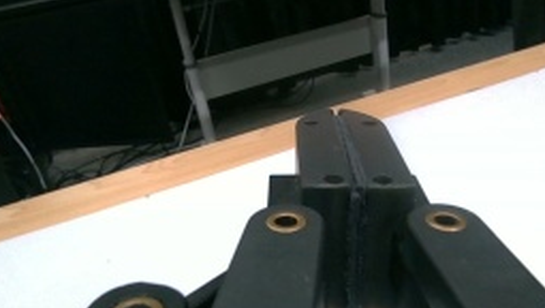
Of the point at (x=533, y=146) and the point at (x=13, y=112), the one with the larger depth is the point at (x=13, y=112).
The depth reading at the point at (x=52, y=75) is 1.875 m.
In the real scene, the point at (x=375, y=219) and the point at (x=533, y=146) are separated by 0.324 m, point to point.
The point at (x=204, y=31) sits 1.990 m from the camera.
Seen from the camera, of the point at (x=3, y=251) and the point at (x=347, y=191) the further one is the point at (x=3, y=251).
